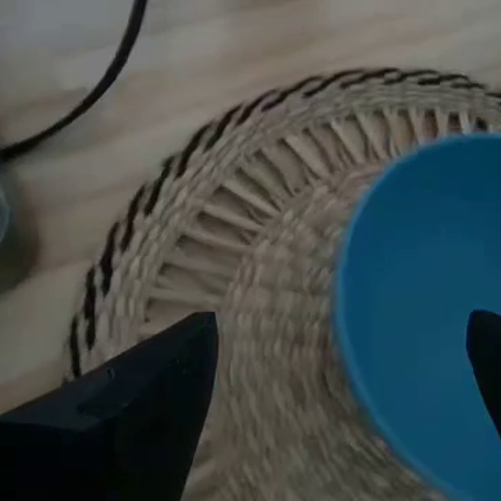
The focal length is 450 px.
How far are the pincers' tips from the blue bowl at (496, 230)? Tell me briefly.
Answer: 145 millimeters away.
